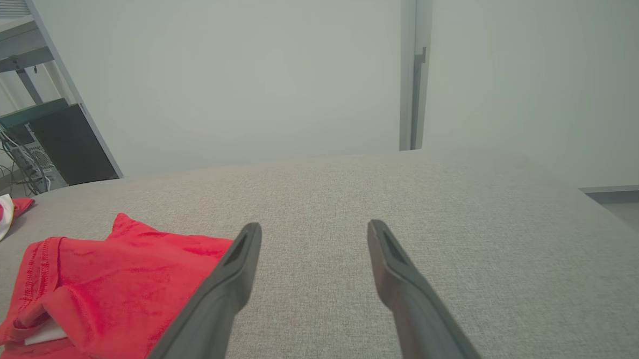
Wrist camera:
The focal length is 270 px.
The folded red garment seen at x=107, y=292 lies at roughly 209 mm from the camera.
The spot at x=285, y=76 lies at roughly 748 mm from the camera.
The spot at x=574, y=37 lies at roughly 646 mm from the camera.
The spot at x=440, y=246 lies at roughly 259 mm from the camera.
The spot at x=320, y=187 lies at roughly 385 mm from the camera.
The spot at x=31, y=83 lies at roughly 1491 mm from the camera.
